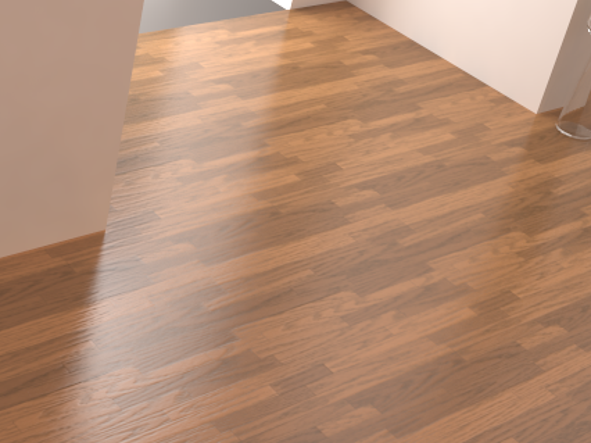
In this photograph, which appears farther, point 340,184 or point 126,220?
point 340,184

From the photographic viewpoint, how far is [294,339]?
347 centimetres

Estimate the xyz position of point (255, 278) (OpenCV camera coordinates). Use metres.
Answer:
(-0.12, 0.17, 3.67)

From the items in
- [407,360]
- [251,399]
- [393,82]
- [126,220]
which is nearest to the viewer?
[251,399]

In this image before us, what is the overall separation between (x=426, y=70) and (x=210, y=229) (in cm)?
172

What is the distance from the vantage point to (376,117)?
4.74 meters

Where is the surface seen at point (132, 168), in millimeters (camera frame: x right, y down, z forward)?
(-538, -174, 4043)

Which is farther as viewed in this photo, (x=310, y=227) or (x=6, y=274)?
(x=310, y=227)

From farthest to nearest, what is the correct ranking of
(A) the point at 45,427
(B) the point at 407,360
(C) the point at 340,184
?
(C) the point at 340,184, (B) the point at 407,360, (A) the point at 45,427

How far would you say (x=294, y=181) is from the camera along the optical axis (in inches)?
166

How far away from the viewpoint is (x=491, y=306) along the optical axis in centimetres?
383

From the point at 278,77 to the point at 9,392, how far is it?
2.19 m

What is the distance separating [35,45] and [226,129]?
1.34 metres

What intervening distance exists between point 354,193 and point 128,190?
31.1 inches

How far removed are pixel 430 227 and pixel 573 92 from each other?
1.12 metres

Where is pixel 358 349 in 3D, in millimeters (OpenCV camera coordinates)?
(172, 355, 3501)

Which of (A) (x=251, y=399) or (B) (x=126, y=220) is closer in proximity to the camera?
(A) (x=251, y=399)

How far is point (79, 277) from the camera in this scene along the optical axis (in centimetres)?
348

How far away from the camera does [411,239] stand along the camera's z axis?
160 inches

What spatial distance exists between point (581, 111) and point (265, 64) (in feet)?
4.04

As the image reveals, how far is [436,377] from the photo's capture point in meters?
3.48

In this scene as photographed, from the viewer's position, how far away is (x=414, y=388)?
3413 millimetres

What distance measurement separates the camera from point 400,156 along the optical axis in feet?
14.8
